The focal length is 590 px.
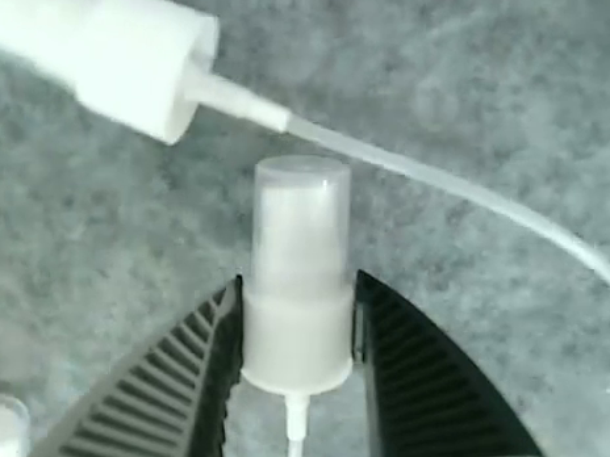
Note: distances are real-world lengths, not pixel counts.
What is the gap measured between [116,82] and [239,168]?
3.5 centimetres

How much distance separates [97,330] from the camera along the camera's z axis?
153 millimetres

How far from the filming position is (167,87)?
10.6 cm

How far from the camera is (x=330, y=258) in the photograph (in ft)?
0.375

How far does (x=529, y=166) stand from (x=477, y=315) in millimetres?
39

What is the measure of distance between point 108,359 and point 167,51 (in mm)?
88

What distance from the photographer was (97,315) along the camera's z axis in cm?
15.1

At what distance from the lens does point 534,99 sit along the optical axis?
0.125m

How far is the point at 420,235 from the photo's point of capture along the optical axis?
5.44 inches

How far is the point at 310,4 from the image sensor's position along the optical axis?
12.0 cm

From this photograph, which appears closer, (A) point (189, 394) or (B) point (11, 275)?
(A) point (189, 394)

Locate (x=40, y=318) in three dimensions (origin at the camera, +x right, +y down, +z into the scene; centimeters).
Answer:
(-6.7, 2.3, 15.2)

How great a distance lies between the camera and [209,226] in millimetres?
140

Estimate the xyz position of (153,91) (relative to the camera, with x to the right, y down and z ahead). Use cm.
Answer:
(-2.7, -2.4, 10.6)

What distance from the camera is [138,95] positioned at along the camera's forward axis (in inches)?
4.21

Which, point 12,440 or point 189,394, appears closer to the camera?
point 189,394

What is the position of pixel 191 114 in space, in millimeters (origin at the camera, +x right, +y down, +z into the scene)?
(-22, -22, 116)

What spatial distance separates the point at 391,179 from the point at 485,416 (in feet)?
0.196

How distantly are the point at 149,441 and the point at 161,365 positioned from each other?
0.017 metres

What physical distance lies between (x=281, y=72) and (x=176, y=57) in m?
0.028
